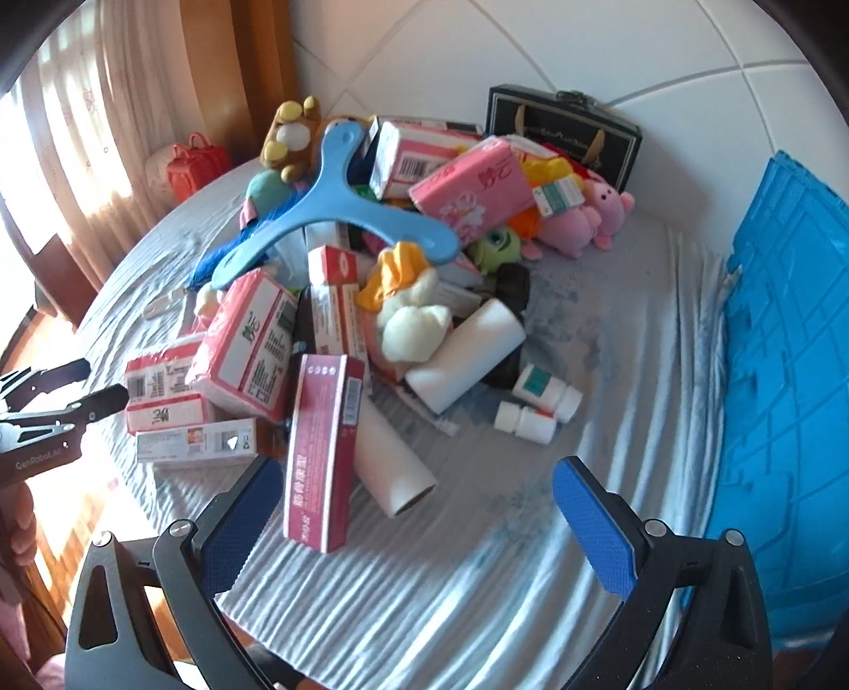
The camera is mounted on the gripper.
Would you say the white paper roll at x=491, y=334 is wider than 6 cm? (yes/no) No
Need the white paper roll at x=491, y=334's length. The true length of the white paper roll at x=491, y=334, not its pixel size, is 9.9 cm.
